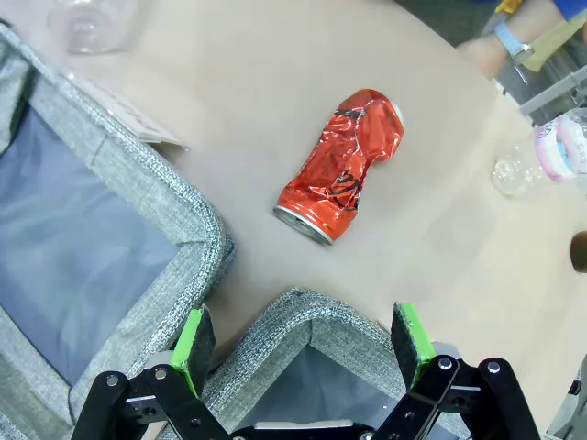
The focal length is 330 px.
The small pink-labelled bottle near x=563, y=147 lies at roughly 202 mm from the camera.
From the viewpoint of this photo, the crushed red can near x=341, y=166 is 232 mm away.
Out of the point at x=465, y=155 and the point at x=208, y=241, closest to the camera is the point at x=208, y=241.
From the lens, the point at x=337, y=42 is about 294 mm away.
Looking at the point at x=27, y=275 and the point at x=540, y=268, what sits nearer the lens is the point at x=27, y=275.
Between the point at x=469, y=71 and the point at x=234, y=377, the more distant from the lens is the point at x=469, y=71.
